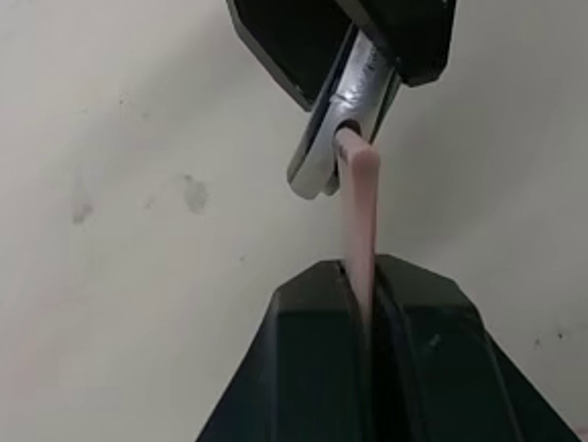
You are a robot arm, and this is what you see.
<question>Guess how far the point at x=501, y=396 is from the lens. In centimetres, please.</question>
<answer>6.8 centimetres.</answer>
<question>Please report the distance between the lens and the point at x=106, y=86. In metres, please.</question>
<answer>0.323 metres.</answer>
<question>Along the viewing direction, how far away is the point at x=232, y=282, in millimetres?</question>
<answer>222 millimetres.</answer>
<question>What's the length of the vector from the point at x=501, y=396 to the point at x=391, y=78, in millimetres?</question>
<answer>51 millimetres.</answer>
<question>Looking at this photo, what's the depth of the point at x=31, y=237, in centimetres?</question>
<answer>29.6 centimetres.</answer>
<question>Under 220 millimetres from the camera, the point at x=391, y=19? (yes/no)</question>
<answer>Yes.</answer>
